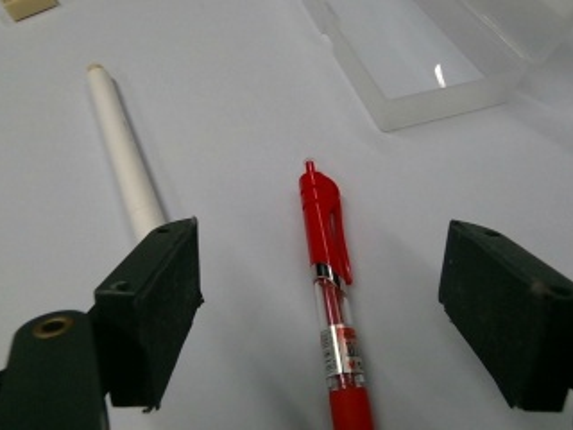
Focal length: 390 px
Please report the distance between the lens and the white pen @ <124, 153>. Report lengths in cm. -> around 18.9 cm
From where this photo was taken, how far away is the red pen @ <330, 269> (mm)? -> around 142 mm
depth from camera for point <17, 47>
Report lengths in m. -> around 0.259 m
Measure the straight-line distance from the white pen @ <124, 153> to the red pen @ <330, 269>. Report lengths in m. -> around 0.118 m
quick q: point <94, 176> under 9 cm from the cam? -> no
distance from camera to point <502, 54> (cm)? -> around 20.8 cm
